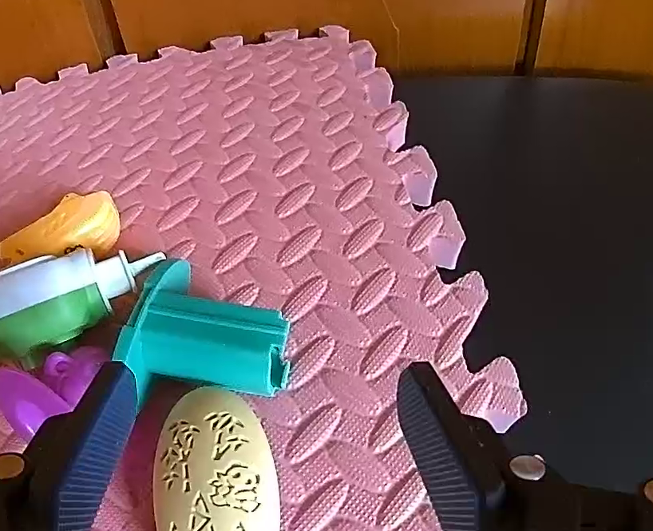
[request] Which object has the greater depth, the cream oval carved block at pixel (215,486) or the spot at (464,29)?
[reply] The spot at (464,29)
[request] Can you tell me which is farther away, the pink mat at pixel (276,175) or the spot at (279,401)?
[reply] The pink mat at pixel (276,175)
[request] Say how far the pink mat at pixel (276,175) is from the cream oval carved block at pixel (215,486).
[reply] 0.176 meters
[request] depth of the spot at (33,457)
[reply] 0.074 meters
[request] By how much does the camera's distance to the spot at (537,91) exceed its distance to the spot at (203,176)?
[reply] 0.094 meters
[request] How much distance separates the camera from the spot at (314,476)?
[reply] 0.172 meters
